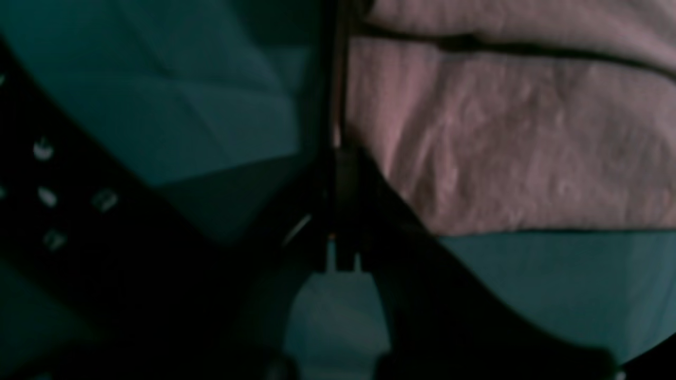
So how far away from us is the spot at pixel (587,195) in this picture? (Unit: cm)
15.4 cm
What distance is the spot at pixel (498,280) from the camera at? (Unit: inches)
6.0 in
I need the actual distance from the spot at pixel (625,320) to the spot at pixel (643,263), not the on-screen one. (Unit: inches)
1.7 in
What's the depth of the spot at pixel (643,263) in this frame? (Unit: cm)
18.4 cm
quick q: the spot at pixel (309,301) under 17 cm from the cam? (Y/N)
Y
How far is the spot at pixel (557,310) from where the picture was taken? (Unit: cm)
17.2 cm
